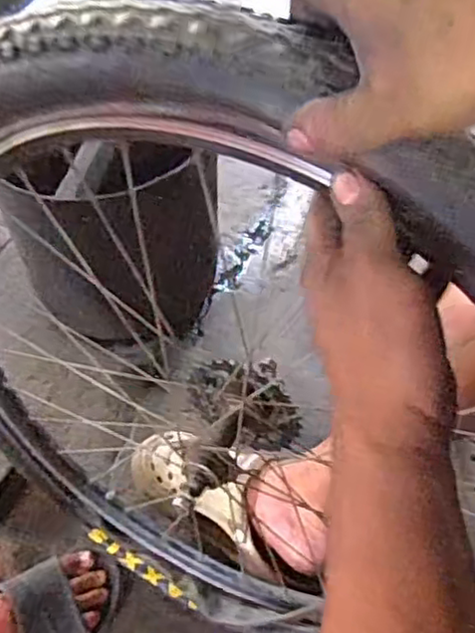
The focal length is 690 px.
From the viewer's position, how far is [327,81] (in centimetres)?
32.3

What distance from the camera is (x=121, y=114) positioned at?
1.274ft

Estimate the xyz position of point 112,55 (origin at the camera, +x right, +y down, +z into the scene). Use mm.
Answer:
(-62, -130, 351)

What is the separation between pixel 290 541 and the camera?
0.76 meters

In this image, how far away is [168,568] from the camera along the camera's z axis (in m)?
0.78

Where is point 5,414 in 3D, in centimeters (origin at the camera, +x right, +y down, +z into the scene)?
(-24.0, 10.3, 71.7)

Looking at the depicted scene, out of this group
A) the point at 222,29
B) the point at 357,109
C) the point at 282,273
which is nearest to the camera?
the point at 357,109

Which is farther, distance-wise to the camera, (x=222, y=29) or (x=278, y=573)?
(x=278, y=573)

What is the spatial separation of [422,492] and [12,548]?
717mm

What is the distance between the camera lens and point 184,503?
51.7 cm

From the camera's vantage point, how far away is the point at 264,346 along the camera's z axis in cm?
105.1

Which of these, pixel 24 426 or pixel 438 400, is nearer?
pixel 438 400

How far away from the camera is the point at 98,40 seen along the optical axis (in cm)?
35.2

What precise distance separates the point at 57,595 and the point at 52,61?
2.022 feet

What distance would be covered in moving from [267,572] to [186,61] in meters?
0.59

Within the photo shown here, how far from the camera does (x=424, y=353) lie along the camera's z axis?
305 millimetres

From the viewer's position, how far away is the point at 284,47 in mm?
329

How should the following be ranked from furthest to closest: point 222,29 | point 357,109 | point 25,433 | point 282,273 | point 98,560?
point 282,273 > point 98,560 > point 25,433 > point 222,29 > point 357,109

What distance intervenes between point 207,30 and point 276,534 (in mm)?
585

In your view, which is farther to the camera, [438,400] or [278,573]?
[278,573]

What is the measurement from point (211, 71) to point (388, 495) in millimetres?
211

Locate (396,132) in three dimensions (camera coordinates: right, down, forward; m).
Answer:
(0.067, -0.077, 0.292)

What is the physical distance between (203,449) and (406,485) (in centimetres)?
26.9
